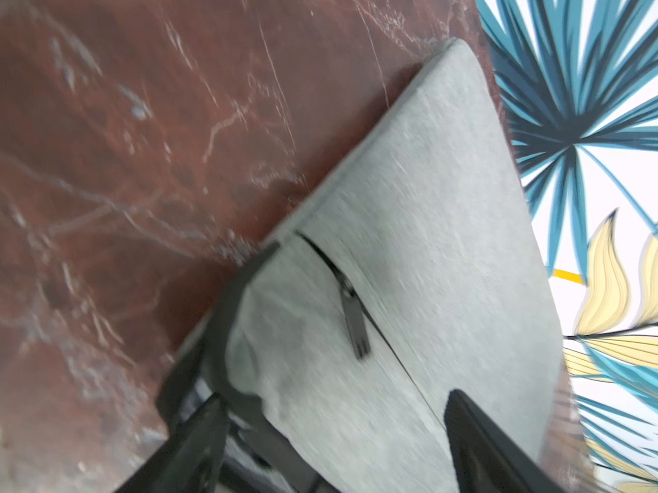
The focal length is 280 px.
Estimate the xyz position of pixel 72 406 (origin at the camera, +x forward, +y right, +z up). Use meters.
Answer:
(0.110, -0.100, -0.059)

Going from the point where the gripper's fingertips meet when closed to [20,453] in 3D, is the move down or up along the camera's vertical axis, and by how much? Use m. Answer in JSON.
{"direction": "down", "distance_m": 0.020}

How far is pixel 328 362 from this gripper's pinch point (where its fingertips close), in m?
0.059

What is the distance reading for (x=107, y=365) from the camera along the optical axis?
4.58 inches

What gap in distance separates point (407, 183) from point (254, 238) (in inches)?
3.98

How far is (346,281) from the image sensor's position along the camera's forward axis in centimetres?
15.8

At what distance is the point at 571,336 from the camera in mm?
485

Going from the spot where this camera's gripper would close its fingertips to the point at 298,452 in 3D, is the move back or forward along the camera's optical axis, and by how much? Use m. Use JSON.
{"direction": "forward", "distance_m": 0.049}

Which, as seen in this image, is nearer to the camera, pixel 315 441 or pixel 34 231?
pixel 34 231

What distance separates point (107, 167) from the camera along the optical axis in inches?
4.54

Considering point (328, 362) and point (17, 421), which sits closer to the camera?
point (17, 421)

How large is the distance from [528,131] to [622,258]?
0.208 m

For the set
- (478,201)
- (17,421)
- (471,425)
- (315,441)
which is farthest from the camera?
(478,201)

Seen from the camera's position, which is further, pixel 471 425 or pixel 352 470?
pixel 352 470

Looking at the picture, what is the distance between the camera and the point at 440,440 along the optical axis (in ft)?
0.650

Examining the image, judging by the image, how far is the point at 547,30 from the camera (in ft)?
0.924

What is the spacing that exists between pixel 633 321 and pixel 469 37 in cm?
45.6

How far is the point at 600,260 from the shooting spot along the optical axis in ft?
1.247

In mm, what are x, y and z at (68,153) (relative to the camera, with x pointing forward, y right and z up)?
(109, -100, 34)

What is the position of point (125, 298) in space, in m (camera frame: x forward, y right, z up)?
(0.119, -0.086, -0.020)

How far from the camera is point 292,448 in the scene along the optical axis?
14.3 cm

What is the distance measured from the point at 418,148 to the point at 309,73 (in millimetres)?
83

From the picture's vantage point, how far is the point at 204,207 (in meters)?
0.137

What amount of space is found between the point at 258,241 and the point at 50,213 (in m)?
0.081

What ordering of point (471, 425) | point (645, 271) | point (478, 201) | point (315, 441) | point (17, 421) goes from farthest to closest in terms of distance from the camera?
point (645, 271)
point (478, 201)
point (315, 441)
point (17, 421)
point (471, 425)

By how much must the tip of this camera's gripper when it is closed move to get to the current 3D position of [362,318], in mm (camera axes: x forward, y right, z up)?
(67, 17, 11)

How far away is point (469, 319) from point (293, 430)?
15.0 cm
